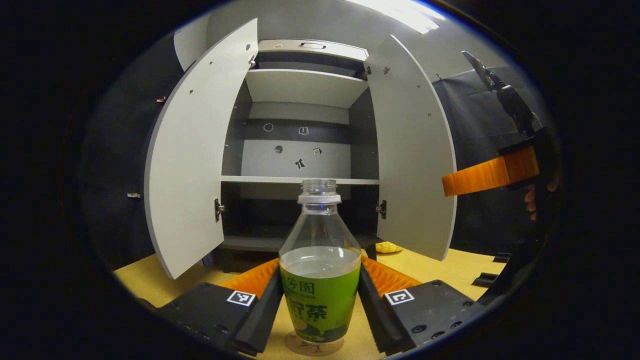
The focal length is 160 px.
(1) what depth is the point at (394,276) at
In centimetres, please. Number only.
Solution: 9.2
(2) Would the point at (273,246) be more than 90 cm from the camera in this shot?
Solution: No.
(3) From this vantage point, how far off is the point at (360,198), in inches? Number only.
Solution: 23.4
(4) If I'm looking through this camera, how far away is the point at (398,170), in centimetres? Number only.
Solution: 38.3
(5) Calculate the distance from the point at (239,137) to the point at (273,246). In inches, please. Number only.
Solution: 18.8
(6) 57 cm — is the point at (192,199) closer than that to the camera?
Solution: Yes.
